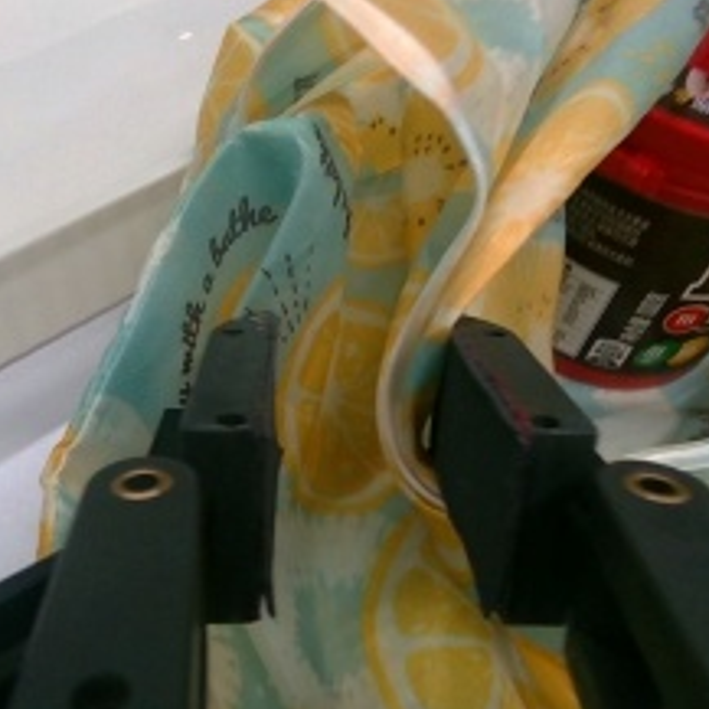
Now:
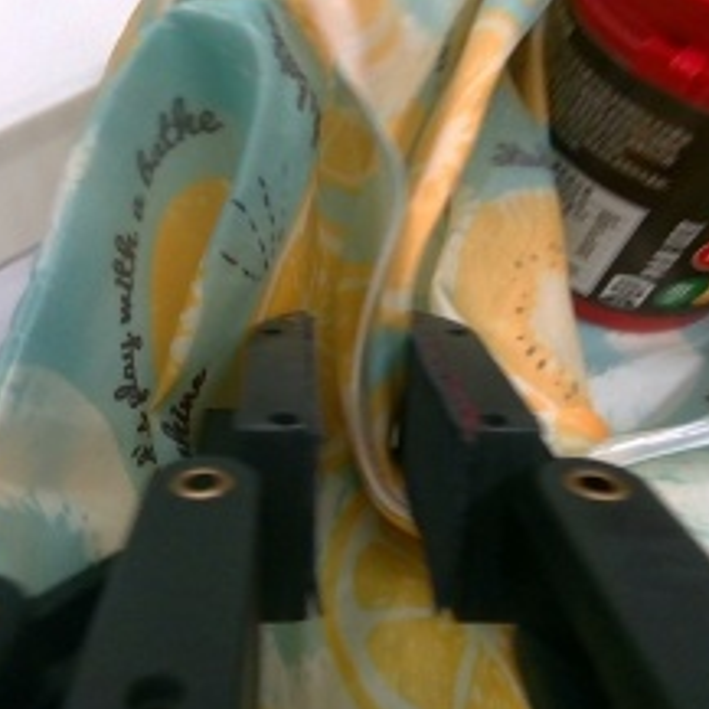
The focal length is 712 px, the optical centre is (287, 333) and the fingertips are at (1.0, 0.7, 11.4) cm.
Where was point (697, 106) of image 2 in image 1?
[651, 198]
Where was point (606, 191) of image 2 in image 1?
[582, 267]
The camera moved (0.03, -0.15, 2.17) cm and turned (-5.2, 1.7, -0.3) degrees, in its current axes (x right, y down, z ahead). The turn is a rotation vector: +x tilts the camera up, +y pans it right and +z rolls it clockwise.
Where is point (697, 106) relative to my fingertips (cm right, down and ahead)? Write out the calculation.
In image 1: (651, 198)
Lens distortion: small
With the camera's turn undone = (651, 198) rotated by (5.2, -1.7, 0.3) degrees = (633, 134)
Shift in x = 633 - 697 = -64 px
Pixels from centre = 633 - 287 = 346 px
Depth = (focal length × move right - pixels from centre × move ahead) / shift = (712 × 0.03 - 346 × 2.17) / (-64) = (21.36 - 750.82) / (-64) = -729.46 / (-64) = 11.4 cm
Right of the camera = (x - centre x) × depth / focal length = (697 - 287) × 11.4 / 712 = 6.6 cm
Down from the camera = (y - centre y) × depth / focal length = (106 - 333) × 11.4 / 712 = -3.6 cm
Offset = (right, down, depth) - fingertips = (6.6, -3.6, 11.4) - (1.0, 0.7, 11.4) = (5.6, -4.3, 0.0) cm
Between the fingers? no
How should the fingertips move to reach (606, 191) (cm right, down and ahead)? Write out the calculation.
In image 1: (582, 267)
Lens distortion: small
With the camera's turn undone = (582, 267) rotated by (5.2, -1.7, 0.3) degrees = (562, 204)
Shift in x = 562 - 606 = -44 px
Pixels from centre = 562 - 287 = 275 px
Depth = (focal length × move right - pixels from centre × move ahead) / shift = (712 × 0.03 - 275 × 2.17) / (-44) = (21.36 - 596.75) / (-44) = -575.39 / (-44) = 13.1 cm
Right of the camera = (x - centre x) × depth / focal length = (606 - 287) × 13.1 / 712 = 5.9 cm
Down from the camera = (y - centre y) × depth / focal length = (191 - 333) × 13.1 / 712 = -2.6 cm
Offset = (right, down, depth) - fingertips = (5.9, -2.6, 13.1) - (1.0, 0.7, 11.4) = (4.9, -3.3, 1.7) cm
Between the fingers? no
